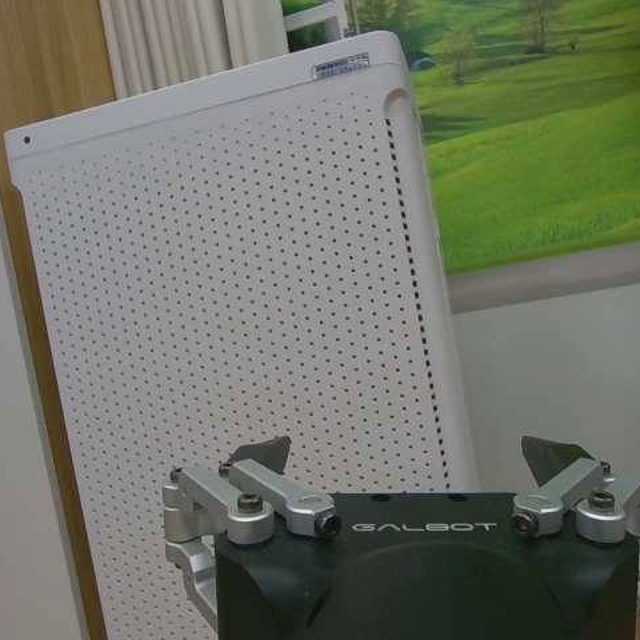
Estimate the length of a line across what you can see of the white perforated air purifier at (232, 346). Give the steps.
Actual size ≈ 54.7 cm
Endpoints: (58, 383), (446, 302)
Size in the image = √((446 − 58)² + (383 − 302)²) = 396 px
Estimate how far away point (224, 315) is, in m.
0.675
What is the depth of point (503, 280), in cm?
111.7
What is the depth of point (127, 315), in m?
0.702
